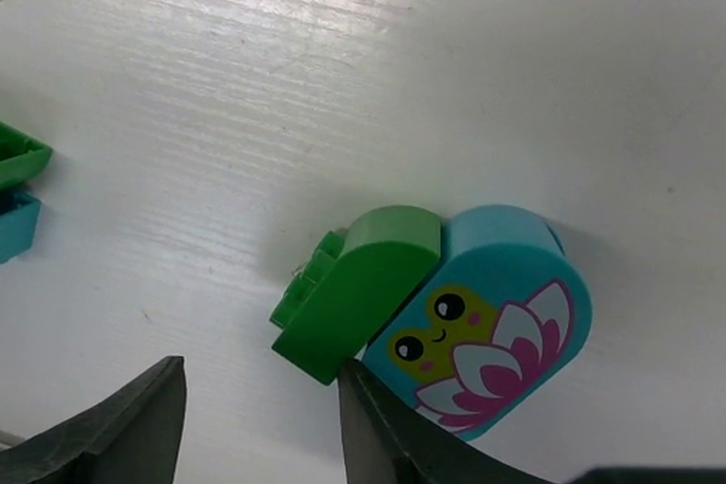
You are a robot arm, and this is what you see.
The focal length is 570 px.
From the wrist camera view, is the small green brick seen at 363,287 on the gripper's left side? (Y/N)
N

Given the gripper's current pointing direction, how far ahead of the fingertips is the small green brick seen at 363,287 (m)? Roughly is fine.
approximately 0.01m

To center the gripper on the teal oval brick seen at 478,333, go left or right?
right

